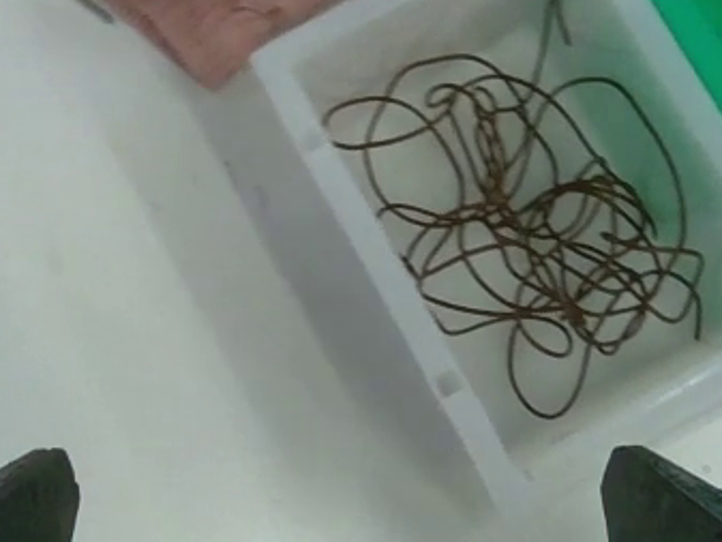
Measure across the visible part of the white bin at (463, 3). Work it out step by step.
Actual size ~ 16.6 cm
Opposite edges: (317, 330), (715, 103)
Apparent size = sqrt((715 - 317)**2 + (330 - 103)**2) = 458 px
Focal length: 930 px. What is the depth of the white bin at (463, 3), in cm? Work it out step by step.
Distance from the camera = focal length * actual size / apparent size = 930 * 16.6 / 458 = 33.7 cm
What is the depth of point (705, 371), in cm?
31.5
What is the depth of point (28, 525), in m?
0.126
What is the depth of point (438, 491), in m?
0.360
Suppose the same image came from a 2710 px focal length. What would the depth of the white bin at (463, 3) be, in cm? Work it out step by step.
Distance from the camera = focal length * actual size / apparent size = 2710 * 16.6 / 458 = 98.2 cm
